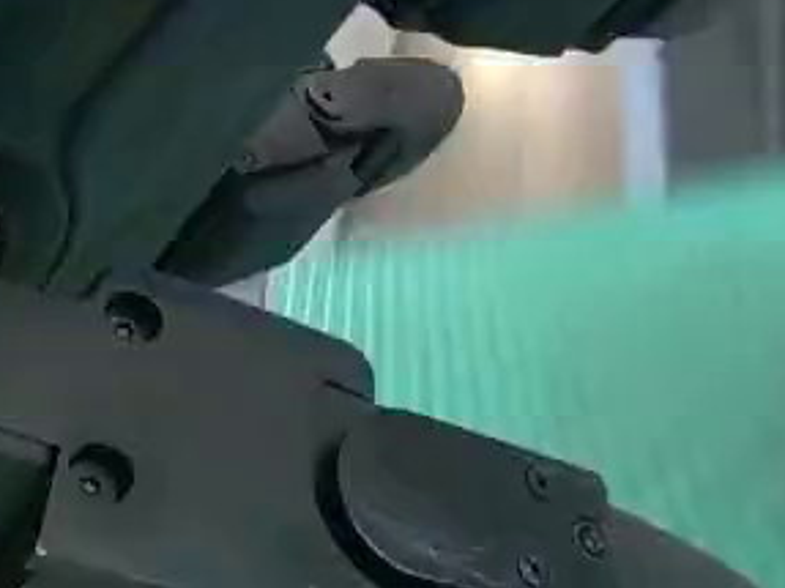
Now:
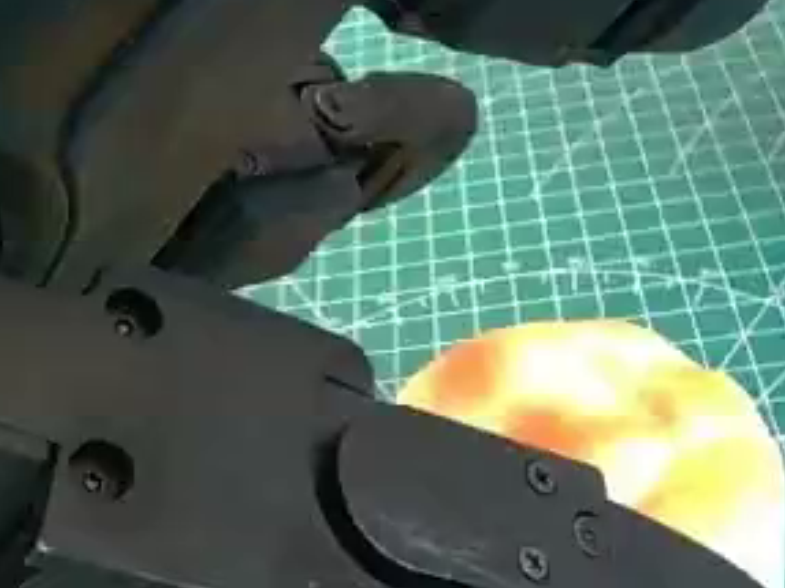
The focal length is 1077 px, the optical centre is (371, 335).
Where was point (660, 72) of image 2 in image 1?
[718, 424]
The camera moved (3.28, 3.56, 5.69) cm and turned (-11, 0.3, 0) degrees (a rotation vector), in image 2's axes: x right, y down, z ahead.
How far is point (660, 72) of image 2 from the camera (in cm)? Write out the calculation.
Same point in image 1: (718, 424)
Lens distortion: small
Corrected for the turn = (718, 424) rotated by (11, -0.3, 0) degrees = (713, 217)
Parallax in y = 217 - 72 = 145 px
Pixels from centre = 217 - 335 = -118 px
Depth = (focal length * move down - pixels from centre * move ahead) / parallax = (1077 * 3.56 - (-118) * 5.69) / 145 = (3834.12 - (-671.42)) / 145 = 4505.54 / 145 = 31.1 cm
